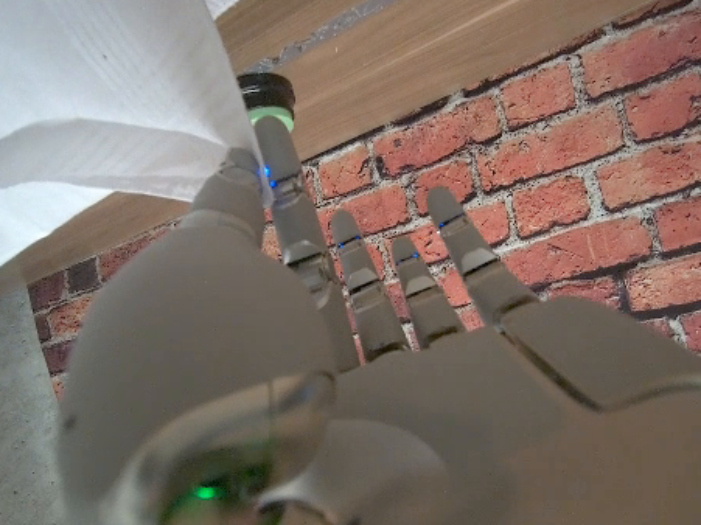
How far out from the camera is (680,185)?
1.533 ft

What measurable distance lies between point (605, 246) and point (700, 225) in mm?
105

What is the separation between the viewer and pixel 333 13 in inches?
10.17

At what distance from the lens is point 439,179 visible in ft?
1.734

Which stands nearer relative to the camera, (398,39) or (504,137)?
(398,39)

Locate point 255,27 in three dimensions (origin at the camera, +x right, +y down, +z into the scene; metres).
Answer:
(-0.067, -0.152, 0.242)

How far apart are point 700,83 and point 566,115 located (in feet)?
0.483

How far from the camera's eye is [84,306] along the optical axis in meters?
0.699

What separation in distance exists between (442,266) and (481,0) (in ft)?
1.032

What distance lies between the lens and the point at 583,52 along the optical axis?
0.476m

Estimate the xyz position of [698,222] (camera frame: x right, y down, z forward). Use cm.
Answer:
(44.6, -4.6, 46.7)

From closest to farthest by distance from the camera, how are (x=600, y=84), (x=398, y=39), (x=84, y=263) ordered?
(x=398, y=39), (x=600, y=84), (x=84, y=263)

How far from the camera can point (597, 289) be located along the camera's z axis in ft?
1.633

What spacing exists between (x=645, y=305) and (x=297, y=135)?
1.687 ft

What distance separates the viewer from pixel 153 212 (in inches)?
21.82

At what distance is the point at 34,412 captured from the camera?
771mm

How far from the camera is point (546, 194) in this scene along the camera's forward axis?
1.644 ft

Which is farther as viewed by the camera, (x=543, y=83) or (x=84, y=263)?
(x=84, y=263)

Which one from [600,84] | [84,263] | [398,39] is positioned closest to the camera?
[398,39]

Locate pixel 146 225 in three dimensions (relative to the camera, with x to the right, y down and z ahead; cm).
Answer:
(-37.4, -6.1, 61.7)

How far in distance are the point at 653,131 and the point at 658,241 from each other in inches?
5.20

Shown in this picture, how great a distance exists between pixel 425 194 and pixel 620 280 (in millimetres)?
285

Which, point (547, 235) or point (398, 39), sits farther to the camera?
point (547, 235)
